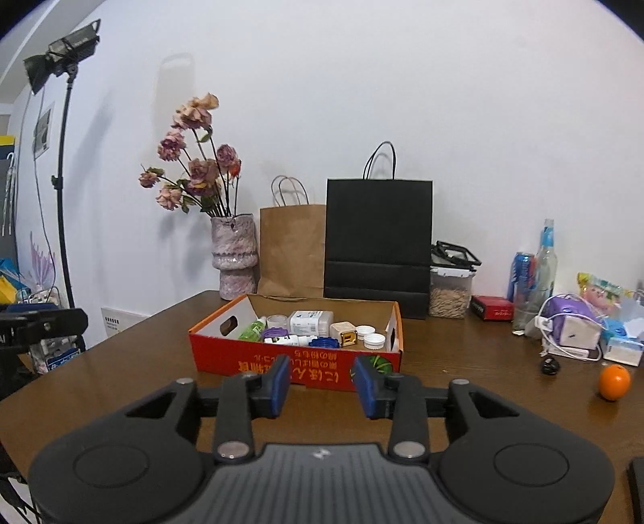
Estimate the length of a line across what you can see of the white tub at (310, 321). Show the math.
Real size ≈ 8.2 cm
Edge pixels: (289, 323), (331, 323)
Apparent size = 331 - 289 = 42 px
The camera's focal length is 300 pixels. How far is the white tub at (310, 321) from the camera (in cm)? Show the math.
Depth = focal length · real size / apparent size = 300 · 8.2 / 42 = 58.6 cm
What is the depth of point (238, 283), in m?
0.830
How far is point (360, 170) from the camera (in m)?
0.752
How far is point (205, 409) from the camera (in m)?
0.086
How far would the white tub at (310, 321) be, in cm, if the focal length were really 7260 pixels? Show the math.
Depth = focal length · real size / apparent size = 7260 · 8.2 / 42 = 1417.4 cm
